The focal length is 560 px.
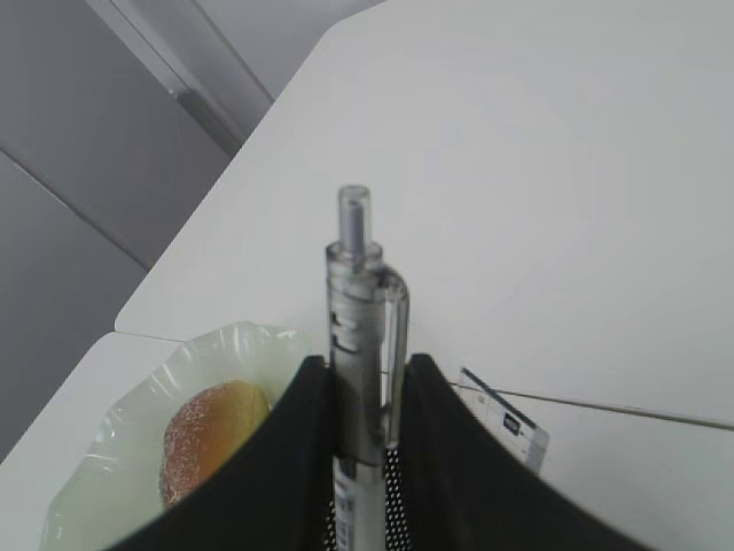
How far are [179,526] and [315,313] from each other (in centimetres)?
38.6

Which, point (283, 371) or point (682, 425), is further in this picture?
point (283, 371)

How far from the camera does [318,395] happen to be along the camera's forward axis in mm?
96

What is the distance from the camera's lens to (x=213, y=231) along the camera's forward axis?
669 mm

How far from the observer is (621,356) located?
0.28 m

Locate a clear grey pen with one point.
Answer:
(365,311)

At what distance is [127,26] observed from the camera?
1328 millimetres

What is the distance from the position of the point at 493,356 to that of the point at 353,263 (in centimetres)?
24.2

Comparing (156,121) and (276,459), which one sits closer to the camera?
(276,459)

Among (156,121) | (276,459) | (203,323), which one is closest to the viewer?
(276,459)

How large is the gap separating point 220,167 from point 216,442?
108.7 cm

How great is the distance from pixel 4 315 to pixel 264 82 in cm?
62.7

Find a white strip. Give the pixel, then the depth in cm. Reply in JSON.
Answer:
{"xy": [505, 419], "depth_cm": 29.5}

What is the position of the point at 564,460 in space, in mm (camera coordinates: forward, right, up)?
(263, 90, -96)

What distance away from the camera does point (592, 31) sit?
48.7 cm

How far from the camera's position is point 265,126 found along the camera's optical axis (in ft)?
2.66

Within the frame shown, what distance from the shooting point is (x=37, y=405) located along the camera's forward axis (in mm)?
982

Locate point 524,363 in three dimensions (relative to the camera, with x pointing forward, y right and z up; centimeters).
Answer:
(30.9, 8.5, -5.9)

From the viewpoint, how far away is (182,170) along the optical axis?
1.23m
